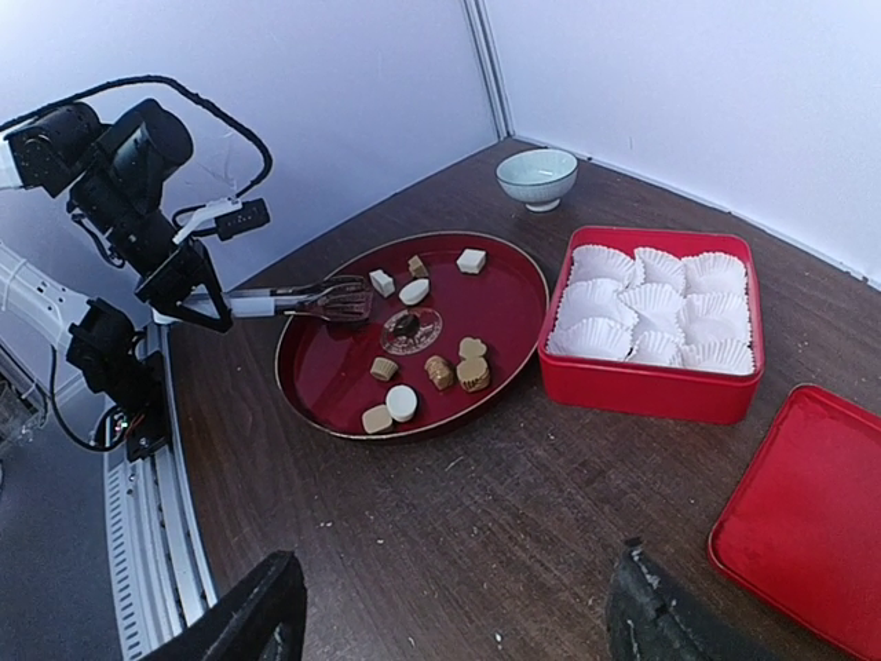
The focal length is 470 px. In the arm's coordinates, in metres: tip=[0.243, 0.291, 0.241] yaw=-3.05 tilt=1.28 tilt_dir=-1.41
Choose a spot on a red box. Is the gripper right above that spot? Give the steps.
Red box: pixel (647, 394)
Going straight down, the gripper lands: below the image
Offset right in the image ~ 0.111 m
Offset up in the image ~ 0.187 m
Image right, in the arm's axes = (cos(yaw), sin(yaw)) = (cos(-3.05), sin(-3.05)) = (-0.996, -0.091)
Image up, in the arm's axes = (-sin(yaw), cos(yaw)) = (0.091, -0.996)
Move = offset right * image right + offset up * image up = 0.111 * (-0.996, -0.091) + 0.187 * (0.091, -0.996) = (-0.094, -0.196) m
New position = tip + move = (0.243, 0.291) + (-0.094, -0.196) = (0.149, 0.095) m
Distance to move = sqrt((-0.094)**2 + (-0.196)**2) = 0.217 m
Lined up (within 0.02 m)? 0.217 >= 0.02, so no
